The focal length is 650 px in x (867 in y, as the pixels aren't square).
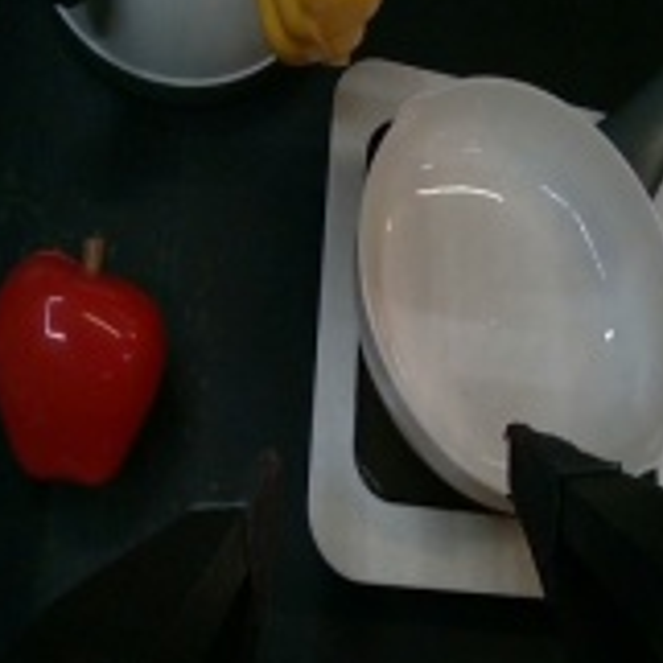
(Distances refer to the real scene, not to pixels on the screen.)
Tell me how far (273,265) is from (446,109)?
8.6 centimetres

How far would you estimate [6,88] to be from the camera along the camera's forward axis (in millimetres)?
283

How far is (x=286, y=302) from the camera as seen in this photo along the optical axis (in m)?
0.272

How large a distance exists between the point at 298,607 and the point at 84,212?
5.77 inches

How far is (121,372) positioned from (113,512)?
5.3 cm

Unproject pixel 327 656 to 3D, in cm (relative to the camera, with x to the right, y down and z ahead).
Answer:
(-0.1, 9.1, 23.7)

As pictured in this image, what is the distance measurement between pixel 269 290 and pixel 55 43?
12.5 centimetres

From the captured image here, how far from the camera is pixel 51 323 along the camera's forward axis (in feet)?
0.666

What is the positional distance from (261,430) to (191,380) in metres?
0.031

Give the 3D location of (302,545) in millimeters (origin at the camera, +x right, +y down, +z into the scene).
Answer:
(-11, 62, 246)

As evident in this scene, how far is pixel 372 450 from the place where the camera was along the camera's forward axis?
0.224 meters

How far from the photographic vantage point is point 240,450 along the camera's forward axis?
25.3 centimetres

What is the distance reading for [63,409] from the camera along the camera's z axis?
0.669 ft

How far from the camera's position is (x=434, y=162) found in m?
0.243

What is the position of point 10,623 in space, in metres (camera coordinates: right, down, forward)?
(-0.110, 0.076, 0.227)

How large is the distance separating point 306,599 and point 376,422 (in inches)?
2.34

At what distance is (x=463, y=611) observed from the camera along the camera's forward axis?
0.247 metres

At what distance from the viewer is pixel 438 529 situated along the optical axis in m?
0.220
